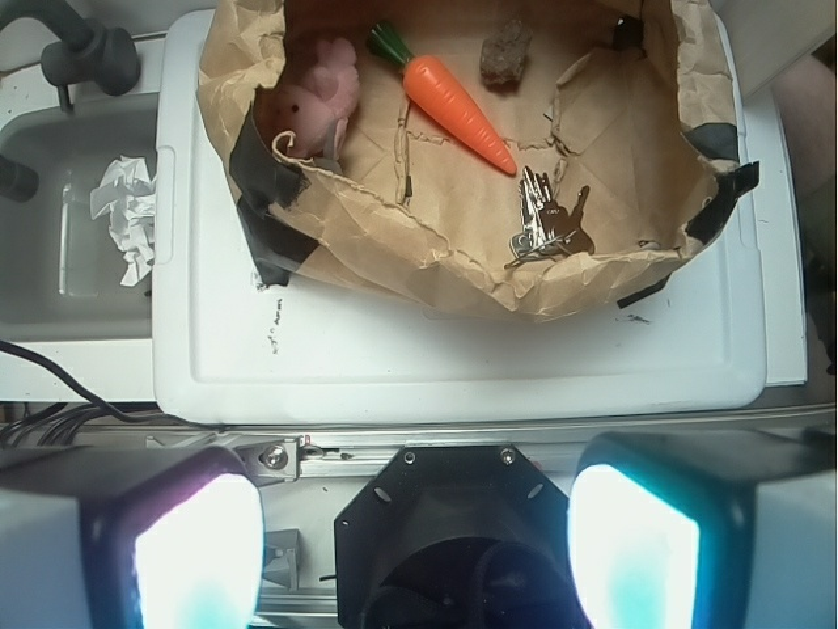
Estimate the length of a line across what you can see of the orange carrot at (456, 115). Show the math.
Actual size ≈ 13.3 cm
Edges: (377, 24), (507, 173)
Size in pixels = √((507 - 377)² + (173 - 24)²) = 198 px
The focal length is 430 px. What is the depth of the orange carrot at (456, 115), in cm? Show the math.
Depth = focal length × actual size / size in pixels = 430 × 13.3 / 198 = 28.9 cm
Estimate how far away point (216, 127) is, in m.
0.18
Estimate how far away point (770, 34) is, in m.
0.24
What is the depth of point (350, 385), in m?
0.28
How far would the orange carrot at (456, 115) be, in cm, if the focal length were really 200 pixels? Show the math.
Depth = focal length × actual size / size in pixels = 200 × 13.3 / 198 = 13.4 cm
